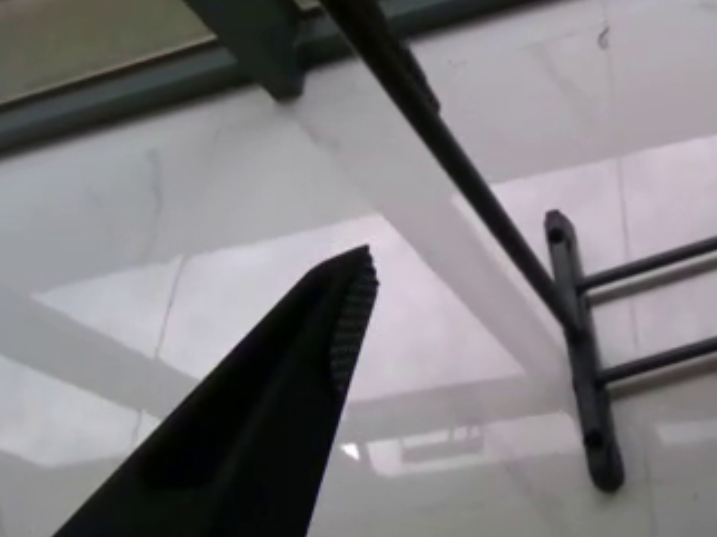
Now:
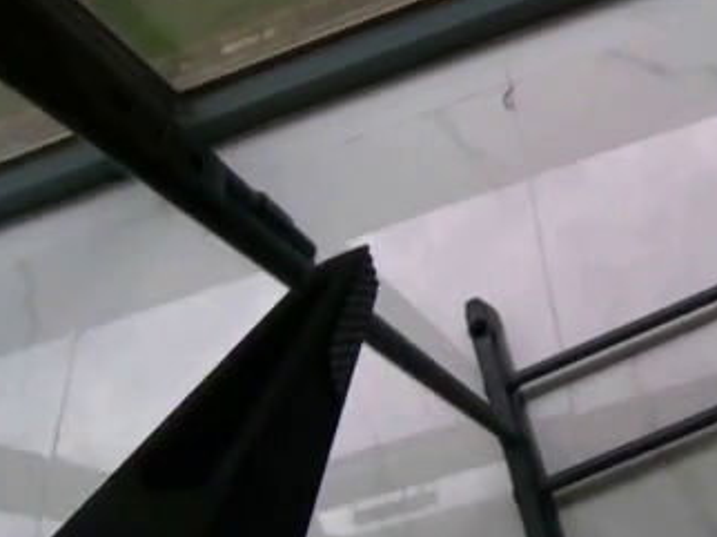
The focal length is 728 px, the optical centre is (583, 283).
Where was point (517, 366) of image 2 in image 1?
[587, 272]
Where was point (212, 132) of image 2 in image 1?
[328, 49]
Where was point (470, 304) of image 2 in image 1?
[550, 214]
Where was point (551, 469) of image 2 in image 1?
[608, 363]
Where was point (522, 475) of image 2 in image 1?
[581, 367]
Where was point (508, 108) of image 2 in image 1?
[602, 47]
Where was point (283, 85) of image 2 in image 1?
[398, 11]
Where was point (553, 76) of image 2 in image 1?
[647, 22]
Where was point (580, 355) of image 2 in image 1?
[646, 268]
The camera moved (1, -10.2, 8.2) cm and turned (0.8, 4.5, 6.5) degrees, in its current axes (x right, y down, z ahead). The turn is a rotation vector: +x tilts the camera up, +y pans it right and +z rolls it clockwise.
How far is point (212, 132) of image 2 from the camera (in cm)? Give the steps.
Same point in image 1: (328, 49)
Lens distortion: small
Without the rotation = (328, 49) rotated by (-0.8, -4.5, -6.5) degrees = (238, 87)
Disparity in y = 87 - 132 = -45 px
Pixels from centre = 87 - 283 = -196 px
Depth = (focal length * move down - pixels from centre * move ahead) / disparity = (728 * (-10.2) - (-196) * 8.2) / (-45) = (-7425.6 - (-1607.2)) / (-45) = -5818.4 / (-45) = 129.3 cm
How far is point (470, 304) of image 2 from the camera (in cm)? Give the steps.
Same point in image 1: (550, 214)
Lens distortion: small
Without the rotation = (550, 214) rotated by (-0.8, -4.5, -6.5) degrees = (485, 231)
Disparity in y = 231 - 304 = -73 px
Pixels from centre = 231 - 283 = -52 px
Depth = (focal length * move down - pixels from centre * move ahead) / disparity = (728 * (-10.2) - (-52) * 8.2) / (-73) = (-7425.6 - (-426.4)) / (-73) = -6999.2 / (-73) = 95.9 cm
